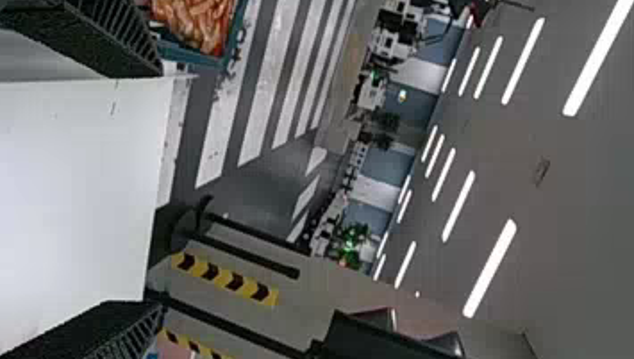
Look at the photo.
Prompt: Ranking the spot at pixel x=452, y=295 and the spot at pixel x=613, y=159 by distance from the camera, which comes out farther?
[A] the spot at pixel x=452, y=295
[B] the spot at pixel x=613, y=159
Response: A

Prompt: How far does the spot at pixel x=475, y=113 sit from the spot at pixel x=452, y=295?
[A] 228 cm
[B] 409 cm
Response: B

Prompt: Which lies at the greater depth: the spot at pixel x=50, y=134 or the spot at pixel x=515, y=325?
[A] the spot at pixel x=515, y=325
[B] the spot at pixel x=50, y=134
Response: A

